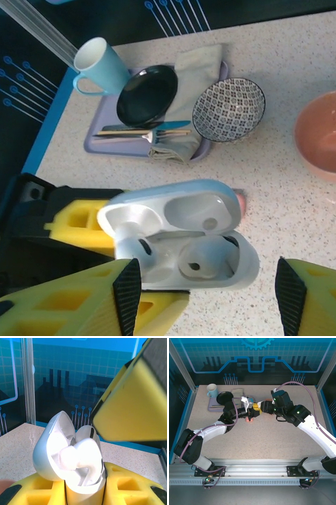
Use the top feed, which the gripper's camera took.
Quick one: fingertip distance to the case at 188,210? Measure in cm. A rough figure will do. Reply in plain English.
3 centimetres from the fingertips.
